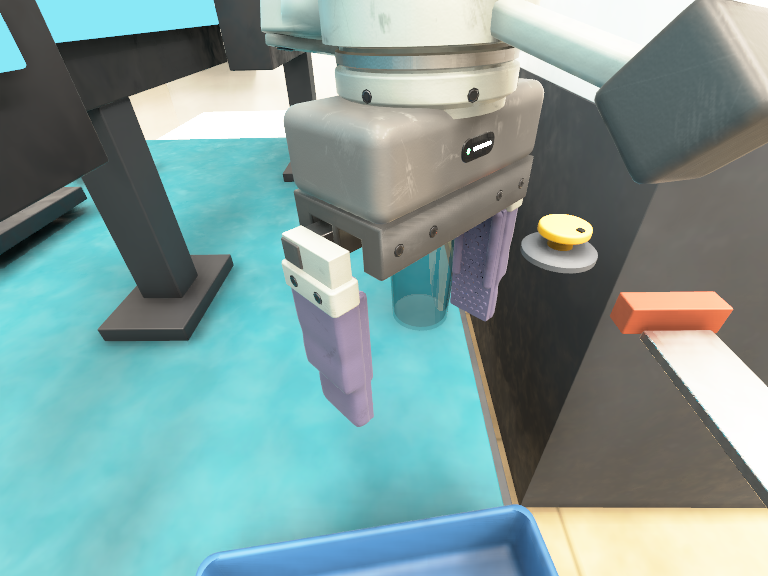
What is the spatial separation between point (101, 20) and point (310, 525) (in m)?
0.441

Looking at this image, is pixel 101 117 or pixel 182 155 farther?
pixel 182 155

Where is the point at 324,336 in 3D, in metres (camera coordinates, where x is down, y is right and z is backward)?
(0.019, -0.023, -0.146)

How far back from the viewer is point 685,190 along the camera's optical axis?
1.563ft

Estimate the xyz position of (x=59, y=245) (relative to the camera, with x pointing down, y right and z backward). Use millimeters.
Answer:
(-70, -538, -625)

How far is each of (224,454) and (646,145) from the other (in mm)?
358

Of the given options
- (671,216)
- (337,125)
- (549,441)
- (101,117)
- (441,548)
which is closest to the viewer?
(337,125)

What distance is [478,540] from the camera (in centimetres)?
25.3

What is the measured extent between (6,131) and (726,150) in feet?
0.775

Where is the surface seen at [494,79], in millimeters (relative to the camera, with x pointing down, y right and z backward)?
(-62, 33, -112)

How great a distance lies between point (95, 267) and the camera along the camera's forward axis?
1.865 ft

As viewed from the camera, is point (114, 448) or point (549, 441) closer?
point (114, 448)

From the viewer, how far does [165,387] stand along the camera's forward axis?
384 millimetres

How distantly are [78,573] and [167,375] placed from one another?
17.4 centimetres

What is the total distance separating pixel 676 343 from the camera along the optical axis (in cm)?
37.4

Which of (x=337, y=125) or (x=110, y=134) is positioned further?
(x=110, y=134)

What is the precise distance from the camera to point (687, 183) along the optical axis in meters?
0.471

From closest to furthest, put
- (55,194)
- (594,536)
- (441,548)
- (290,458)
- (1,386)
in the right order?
(441,548) < (290,458) < (1,386) < (55,194) < (594,536)

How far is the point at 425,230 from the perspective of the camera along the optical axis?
132mm

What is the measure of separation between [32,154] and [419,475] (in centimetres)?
31.3

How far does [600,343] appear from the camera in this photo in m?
0.640

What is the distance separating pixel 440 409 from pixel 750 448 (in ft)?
0.771

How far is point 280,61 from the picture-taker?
53.8cm
